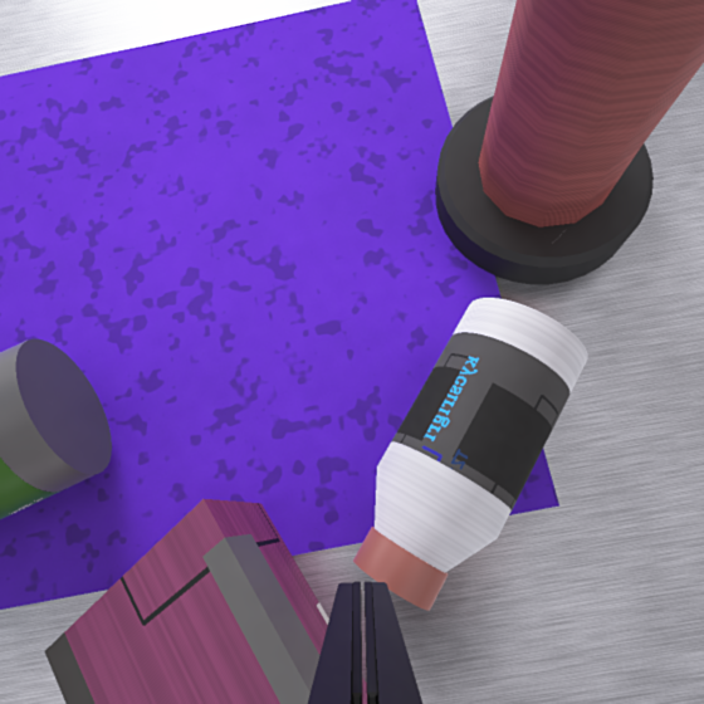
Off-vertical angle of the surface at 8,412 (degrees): 78
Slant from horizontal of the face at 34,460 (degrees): 50
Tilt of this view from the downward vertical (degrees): 17
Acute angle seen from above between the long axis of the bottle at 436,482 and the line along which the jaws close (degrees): 58
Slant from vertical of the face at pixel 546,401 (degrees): 49
